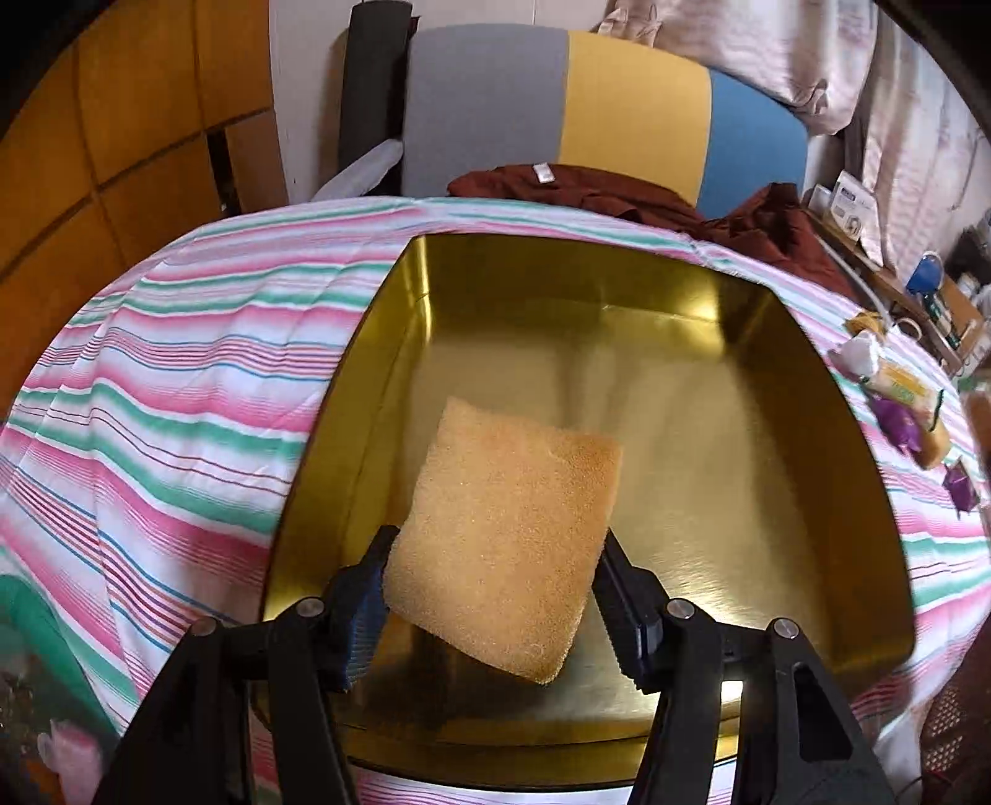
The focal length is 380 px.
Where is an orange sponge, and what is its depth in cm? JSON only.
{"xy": [493, 557], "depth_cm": 9.2}
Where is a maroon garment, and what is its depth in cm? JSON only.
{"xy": [768, 227], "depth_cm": 64.4}
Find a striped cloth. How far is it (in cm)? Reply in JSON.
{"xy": [166, 479], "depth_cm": 16.5}
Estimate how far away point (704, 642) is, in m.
0.061
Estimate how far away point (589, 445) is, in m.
0.106
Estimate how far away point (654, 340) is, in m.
0.250
